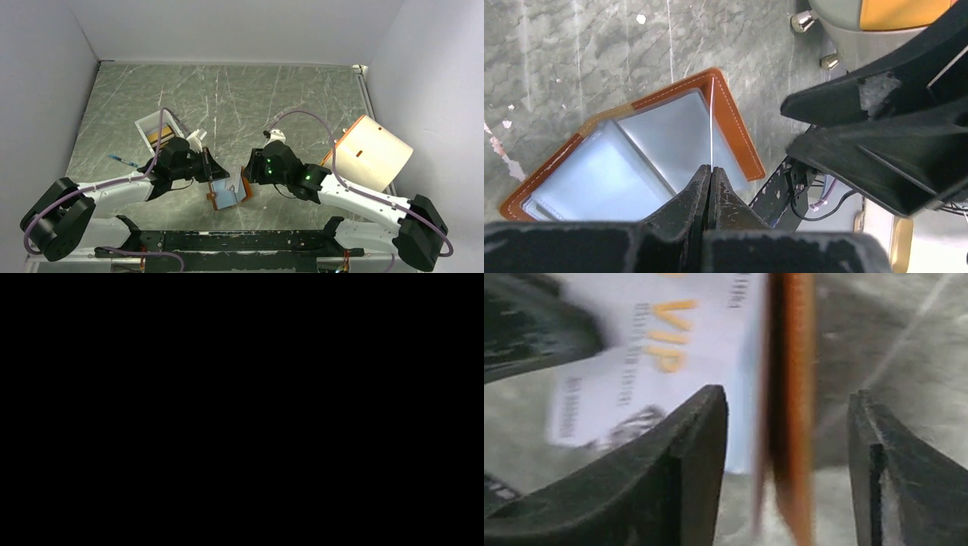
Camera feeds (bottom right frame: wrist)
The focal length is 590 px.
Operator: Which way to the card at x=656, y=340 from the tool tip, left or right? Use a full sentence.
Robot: Horizontally, the card at x=656, y=340 is offset from the gripper to the left.
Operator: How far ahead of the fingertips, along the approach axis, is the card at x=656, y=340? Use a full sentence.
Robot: The forward offset of the card at x=656, y=340 from the gripper's fingertips along the tool axis is 0.028 meters.
